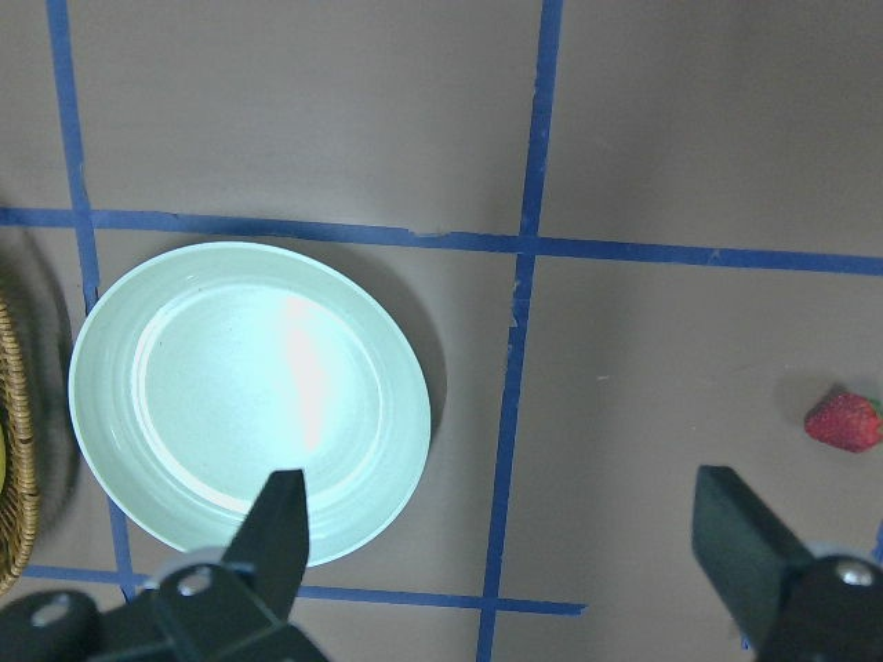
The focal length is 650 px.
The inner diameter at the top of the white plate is 18.6 cm.
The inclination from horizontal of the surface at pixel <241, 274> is 29°.
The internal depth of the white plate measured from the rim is 2.0 cm.
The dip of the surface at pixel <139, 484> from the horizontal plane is 37°.
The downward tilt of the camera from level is 71°.
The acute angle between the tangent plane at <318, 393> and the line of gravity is 89°.
